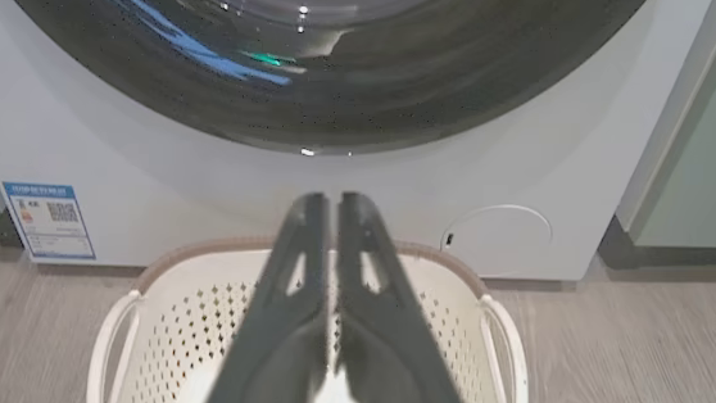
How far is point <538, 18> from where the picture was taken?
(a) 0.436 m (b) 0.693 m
a
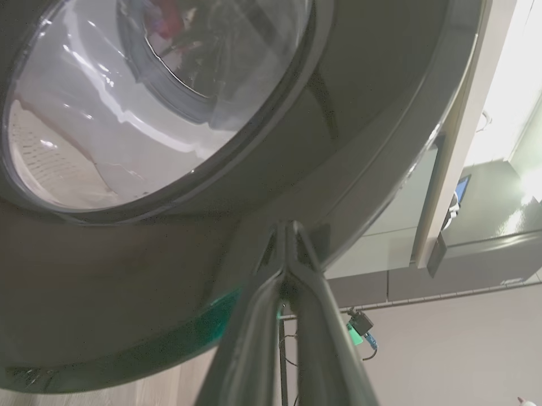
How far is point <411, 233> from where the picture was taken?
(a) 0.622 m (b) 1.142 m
b
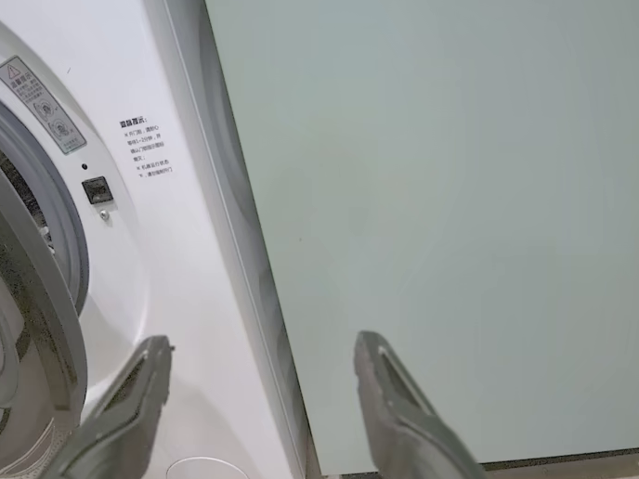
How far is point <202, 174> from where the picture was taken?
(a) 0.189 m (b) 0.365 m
b
